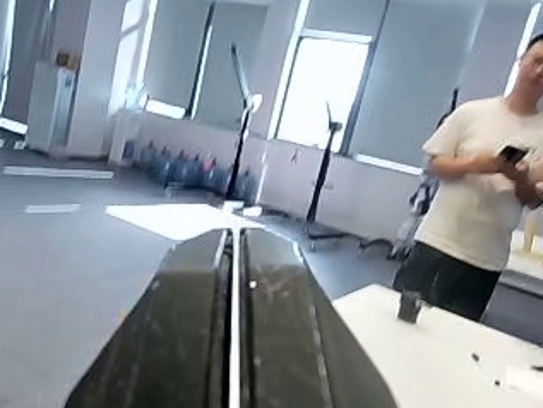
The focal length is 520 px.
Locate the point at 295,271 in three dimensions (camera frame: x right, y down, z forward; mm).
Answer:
(3, 10, 76)

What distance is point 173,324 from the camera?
0.065 metres

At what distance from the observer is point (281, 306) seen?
6.9cm

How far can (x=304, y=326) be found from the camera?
0.216 ft

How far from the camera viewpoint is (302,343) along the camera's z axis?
0.063 metres

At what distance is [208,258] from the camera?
0.254 feet

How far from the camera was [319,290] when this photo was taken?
7.3 centimetres

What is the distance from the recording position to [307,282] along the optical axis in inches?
2.91

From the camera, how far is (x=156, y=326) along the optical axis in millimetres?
64

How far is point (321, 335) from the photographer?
6.5 centimetres
